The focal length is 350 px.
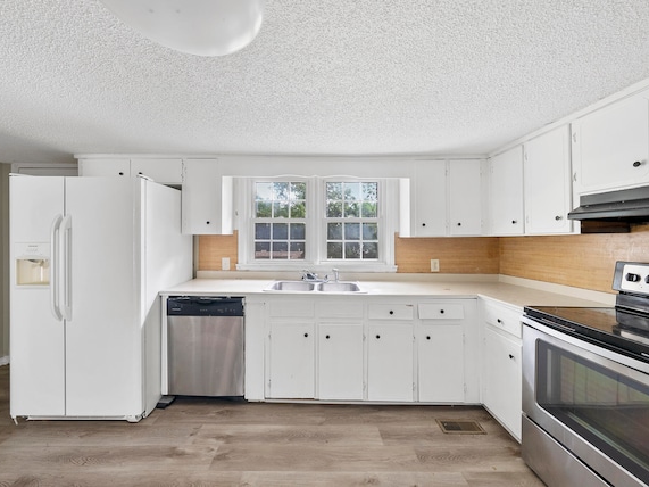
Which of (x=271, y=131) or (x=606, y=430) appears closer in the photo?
(x=606, y=430)

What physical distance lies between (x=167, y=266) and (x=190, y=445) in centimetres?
141

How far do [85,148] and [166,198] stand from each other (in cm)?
88

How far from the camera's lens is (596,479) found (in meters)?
1.60

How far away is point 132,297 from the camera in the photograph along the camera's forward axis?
2.52 metres

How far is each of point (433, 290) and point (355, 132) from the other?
4.81 ft

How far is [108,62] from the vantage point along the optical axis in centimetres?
158

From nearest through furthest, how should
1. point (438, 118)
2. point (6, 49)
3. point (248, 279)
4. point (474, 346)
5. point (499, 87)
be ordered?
point (6, 49) → point (499, 87) → point (438, 118) → point (474, 346) → point (248, 279)

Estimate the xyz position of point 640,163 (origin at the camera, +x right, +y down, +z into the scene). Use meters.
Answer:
(1.58, -0.40, 1.80)

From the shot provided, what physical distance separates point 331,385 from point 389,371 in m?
0.48

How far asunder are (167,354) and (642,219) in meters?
3.40

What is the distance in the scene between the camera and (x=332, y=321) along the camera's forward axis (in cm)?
285

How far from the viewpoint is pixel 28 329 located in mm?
2476

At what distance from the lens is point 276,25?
133 cm

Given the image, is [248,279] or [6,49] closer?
[6,49]

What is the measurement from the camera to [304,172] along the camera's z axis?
330 centimetres

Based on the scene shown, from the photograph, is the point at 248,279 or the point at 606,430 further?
the point at 248,279

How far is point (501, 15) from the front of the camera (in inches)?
50.8

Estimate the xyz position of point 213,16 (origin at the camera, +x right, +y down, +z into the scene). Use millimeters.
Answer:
(-209, -423, 648)

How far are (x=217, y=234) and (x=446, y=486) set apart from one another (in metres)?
2.71

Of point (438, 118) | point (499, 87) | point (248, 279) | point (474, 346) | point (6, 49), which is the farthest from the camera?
point (248, 279)

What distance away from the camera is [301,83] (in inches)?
71.0

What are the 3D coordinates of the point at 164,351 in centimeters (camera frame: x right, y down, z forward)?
(-133, 89, 285)
